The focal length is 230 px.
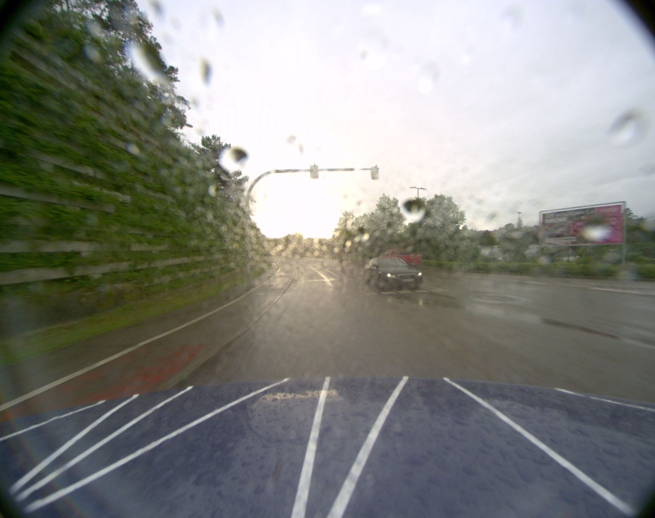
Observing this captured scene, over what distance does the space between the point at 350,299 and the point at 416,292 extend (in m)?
3.03

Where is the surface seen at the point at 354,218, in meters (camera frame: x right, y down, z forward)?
(4.81, -8.15, 43.53)

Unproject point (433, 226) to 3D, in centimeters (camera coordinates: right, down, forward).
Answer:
(1142, -380, 2504)

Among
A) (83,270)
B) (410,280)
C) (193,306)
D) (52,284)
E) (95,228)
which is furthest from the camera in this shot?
(410,280)

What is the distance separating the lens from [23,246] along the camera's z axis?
472cm

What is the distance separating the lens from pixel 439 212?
24.9 metres

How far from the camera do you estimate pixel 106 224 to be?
21.6 feet

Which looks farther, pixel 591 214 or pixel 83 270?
pixel 591 214

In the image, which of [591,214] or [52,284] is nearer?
[52,284]

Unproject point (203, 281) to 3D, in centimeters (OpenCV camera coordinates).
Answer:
(-603, 98, 1105)

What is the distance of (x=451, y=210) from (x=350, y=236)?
1803cm

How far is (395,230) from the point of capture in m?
31.8

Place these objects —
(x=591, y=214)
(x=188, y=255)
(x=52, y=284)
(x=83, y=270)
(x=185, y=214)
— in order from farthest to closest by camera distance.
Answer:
(x=591, y=214), (x=185, y=214), (x=188, y=255), (x=83, y=270), (x=52, y=284)

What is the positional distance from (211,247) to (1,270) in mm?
8352

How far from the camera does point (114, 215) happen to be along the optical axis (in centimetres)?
740

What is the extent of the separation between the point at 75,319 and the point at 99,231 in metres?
2.44

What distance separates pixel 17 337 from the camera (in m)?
4.25

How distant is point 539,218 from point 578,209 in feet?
5.44

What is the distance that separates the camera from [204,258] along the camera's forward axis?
1179cm

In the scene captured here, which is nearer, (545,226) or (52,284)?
(52,284)

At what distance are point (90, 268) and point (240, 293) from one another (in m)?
5.04

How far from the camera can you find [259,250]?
28.8 m

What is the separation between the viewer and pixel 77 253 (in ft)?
18.7
